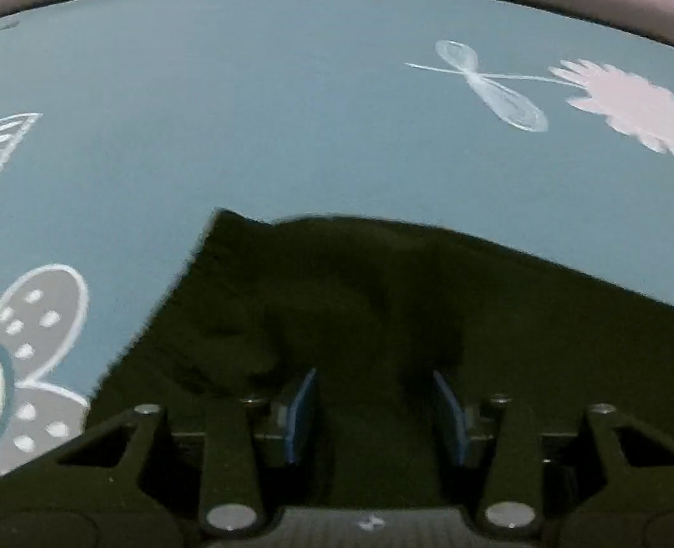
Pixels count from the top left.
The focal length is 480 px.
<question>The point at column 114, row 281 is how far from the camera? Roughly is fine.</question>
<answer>Maybe 20 centimeters.</answer>
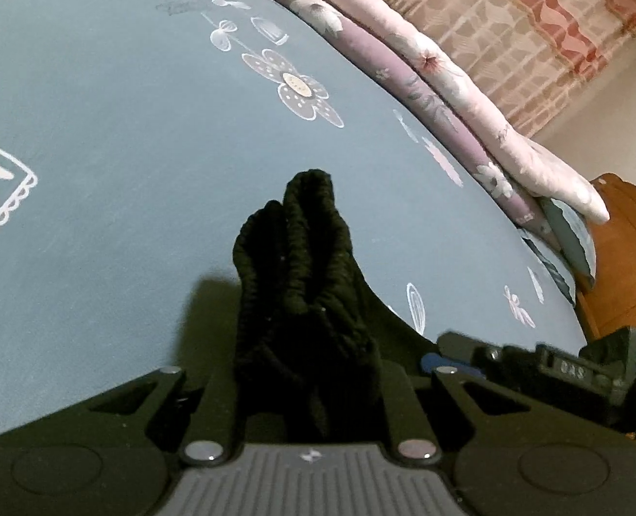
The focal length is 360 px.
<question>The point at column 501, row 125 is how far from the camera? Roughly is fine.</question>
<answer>Maybe 98 centimeters.</answer>
